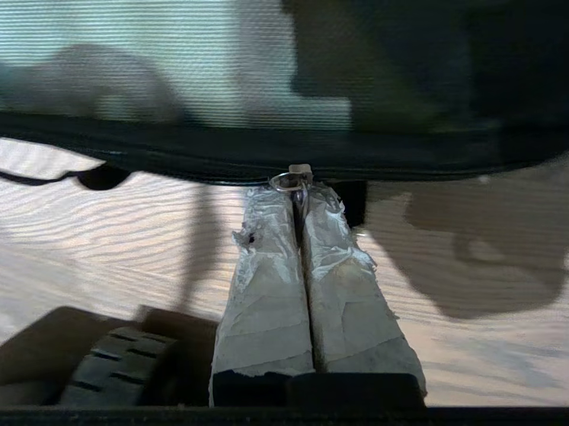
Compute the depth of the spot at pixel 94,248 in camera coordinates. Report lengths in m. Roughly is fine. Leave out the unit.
0.35

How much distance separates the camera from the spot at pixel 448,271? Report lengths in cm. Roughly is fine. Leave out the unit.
31

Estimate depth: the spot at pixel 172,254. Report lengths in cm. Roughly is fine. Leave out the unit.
34

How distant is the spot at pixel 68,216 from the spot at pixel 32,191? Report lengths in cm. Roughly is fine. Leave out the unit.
4

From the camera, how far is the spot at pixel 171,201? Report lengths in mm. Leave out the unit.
316

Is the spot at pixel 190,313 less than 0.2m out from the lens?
no

